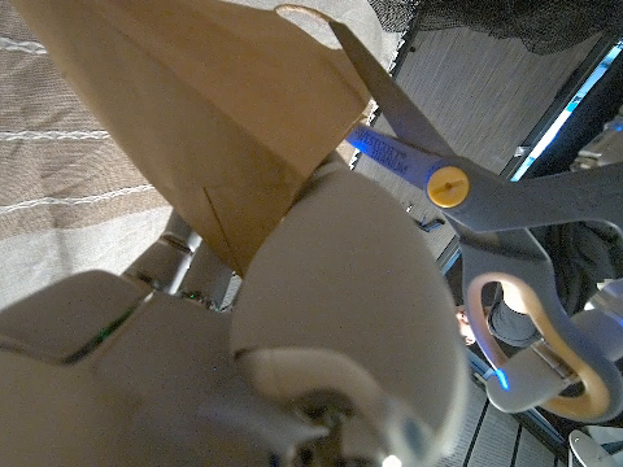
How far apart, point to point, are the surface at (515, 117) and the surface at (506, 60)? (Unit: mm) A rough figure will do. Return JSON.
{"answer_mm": 263}
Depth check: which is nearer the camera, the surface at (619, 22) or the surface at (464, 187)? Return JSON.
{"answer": "surface at (464, 187)"}
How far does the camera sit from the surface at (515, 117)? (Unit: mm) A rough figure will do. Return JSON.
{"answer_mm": 1616}
